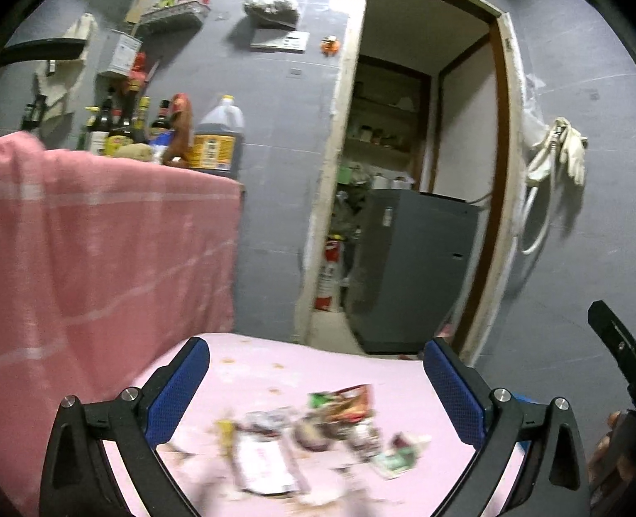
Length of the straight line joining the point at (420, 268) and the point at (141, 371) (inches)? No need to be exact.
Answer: 46 in.
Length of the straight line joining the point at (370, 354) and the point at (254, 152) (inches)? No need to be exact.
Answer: 44 in.
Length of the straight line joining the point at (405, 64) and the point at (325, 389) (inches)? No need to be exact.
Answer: 95 in.
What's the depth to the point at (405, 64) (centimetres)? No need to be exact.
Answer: 164 cm.
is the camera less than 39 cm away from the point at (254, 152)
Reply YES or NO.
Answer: NO.
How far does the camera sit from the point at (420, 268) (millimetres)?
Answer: 1159 mm.
